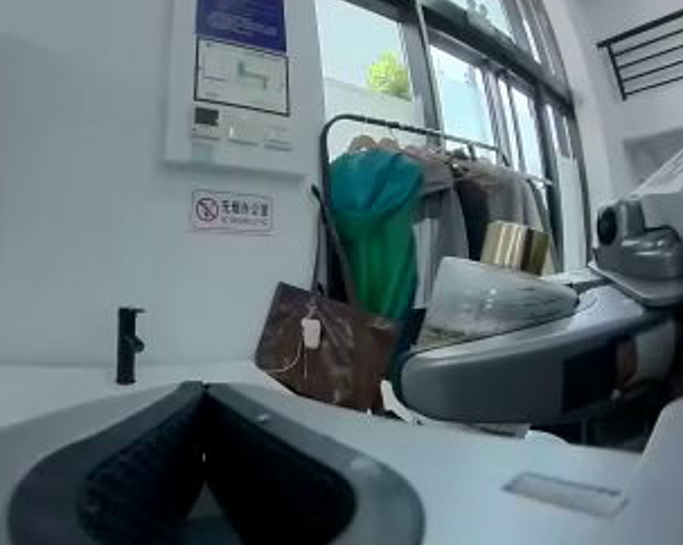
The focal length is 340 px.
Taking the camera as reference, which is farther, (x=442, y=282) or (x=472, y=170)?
(x=472, y=170)

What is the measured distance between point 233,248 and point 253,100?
0.428 metres

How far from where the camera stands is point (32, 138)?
52.1 centimetres

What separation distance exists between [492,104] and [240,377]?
251.8cm

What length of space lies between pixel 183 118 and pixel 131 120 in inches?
5.42

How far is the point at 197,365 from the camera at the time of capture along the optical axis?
2.699ft

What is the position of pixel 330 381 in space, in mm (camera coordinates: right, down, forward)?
(-20, 282, 904)

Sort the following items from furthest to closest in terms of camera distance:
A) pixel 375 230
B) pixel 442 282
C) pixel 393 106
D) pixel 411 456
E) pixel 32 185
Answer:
pixel 393 106 > pixel 375 230 > pixel 32 185 > pixel 442 282 > pixel 411 456

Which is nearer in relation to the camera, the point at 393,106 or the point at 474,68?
the point at 393,106

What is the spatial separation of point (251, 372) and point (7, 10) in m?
1.189

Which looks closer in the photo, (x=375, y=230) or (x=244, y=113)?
(x=244, y=113)

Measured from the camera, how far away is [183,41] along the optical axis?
0.723m

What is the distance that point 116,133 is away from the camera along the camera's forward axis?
0.658 metres

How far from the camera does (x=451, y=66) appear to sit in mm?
2151

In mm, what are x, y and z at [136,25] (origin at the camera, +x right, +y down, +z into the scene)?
(-503, -684, 659)

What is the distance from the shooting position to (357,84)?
5.396ft

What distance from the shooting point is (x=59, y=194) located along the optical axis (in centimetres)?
58.1

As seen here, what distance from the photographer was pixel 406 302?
106.6 centimetres

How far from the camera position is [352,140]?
3.639ft

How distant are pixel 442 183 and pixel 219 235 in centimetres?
64.4

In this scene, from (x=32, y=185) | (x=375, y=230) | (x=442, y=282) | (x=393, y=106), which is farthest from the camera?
(x=393, y=106)

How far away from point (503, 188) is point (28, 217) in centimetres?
151.0

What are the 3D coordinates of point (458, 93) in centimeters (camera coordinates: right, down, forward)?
(83.2, -111.7, 217.0)
